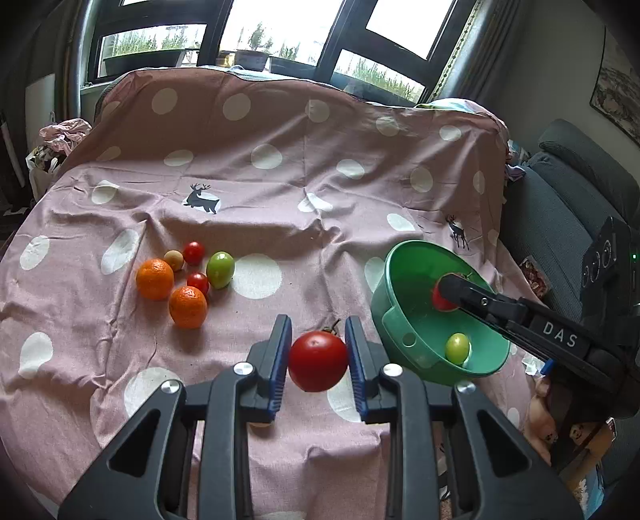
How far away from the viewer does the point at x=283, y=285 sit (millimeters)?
309 millimeters
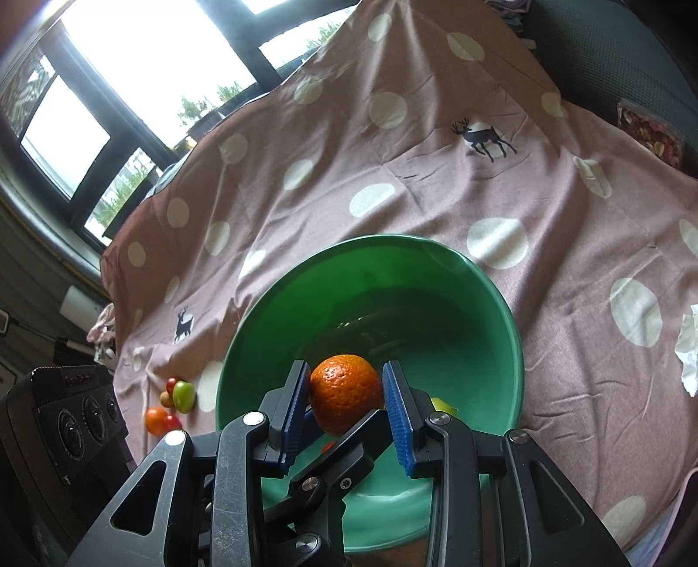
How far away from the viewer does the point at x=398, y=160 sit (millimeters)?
372 millimeters
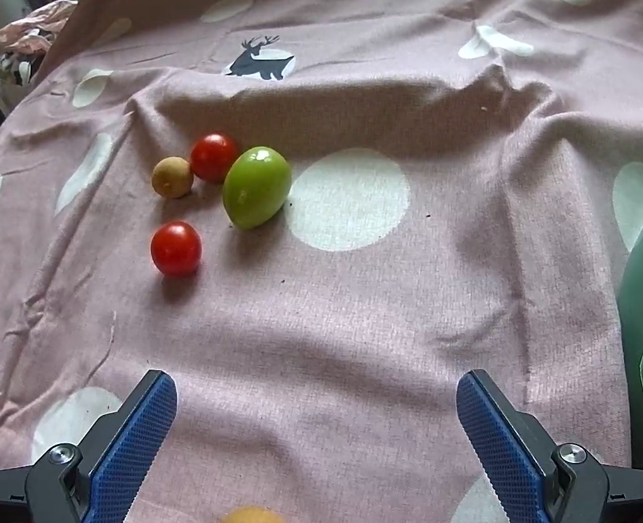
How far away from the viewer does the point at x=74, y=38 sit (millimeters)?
448 millimeters
